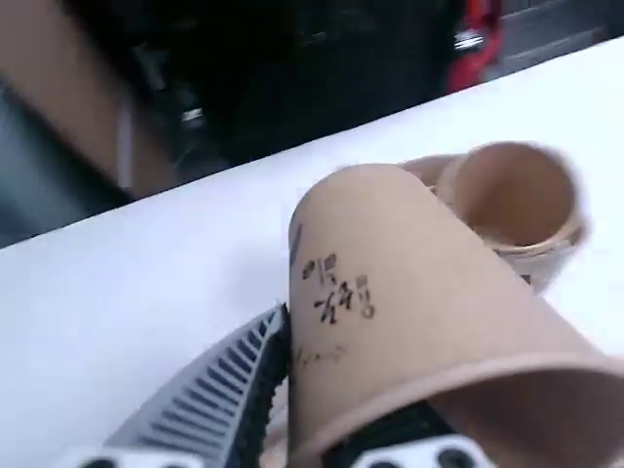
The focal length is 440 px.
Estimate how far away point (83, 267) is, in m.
0.483
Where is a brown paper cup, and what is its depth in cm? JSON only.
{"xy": [512, 190], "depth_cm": 29.3}
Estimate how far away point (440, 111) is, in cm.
51.0
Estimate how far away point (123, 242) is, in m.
0.492
